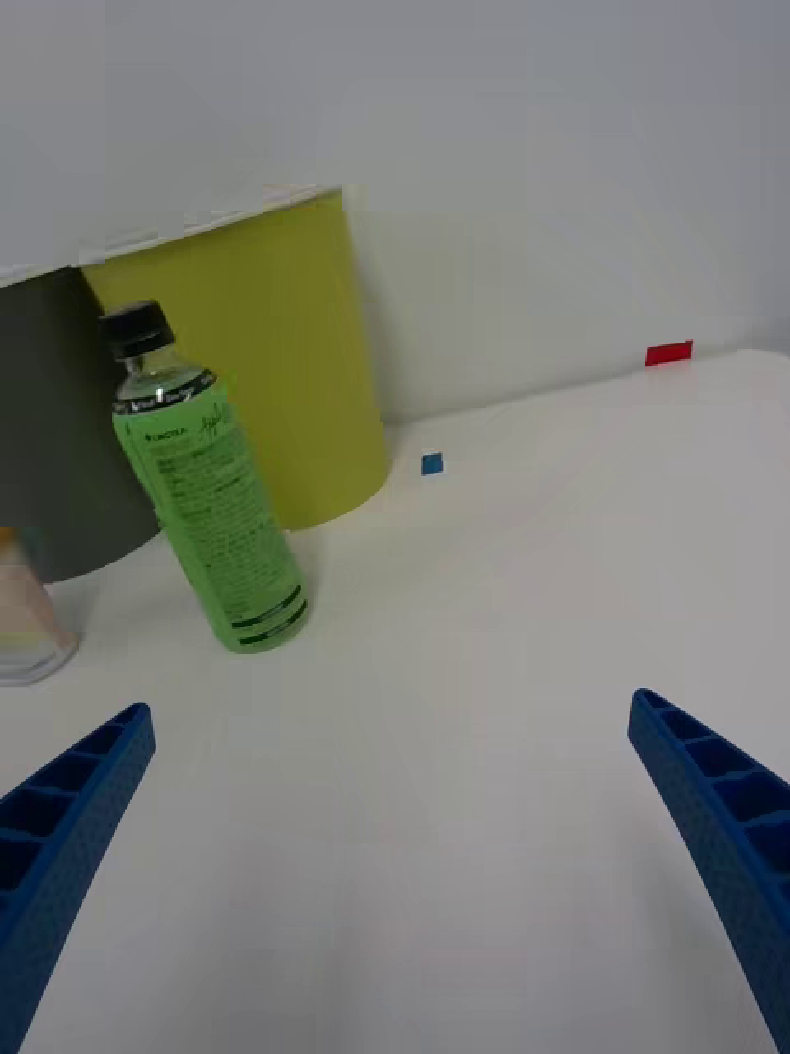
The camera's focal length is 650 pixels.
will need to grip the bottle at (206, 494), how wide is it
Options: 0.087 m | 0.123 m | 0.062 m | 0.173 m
0.062 m
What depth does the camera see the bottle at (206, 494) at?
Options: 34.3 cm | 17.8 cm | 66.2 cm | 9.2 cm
34.3 cm
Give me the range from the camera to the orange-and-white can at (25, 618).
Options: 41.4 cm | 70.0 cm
41.4 cm
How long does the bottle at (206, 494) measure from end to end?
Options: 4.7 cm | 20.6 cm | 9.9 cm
20.6 cm
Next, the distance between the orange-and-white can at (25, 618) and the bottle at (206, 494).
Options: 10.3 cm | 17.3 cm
17.3 cm
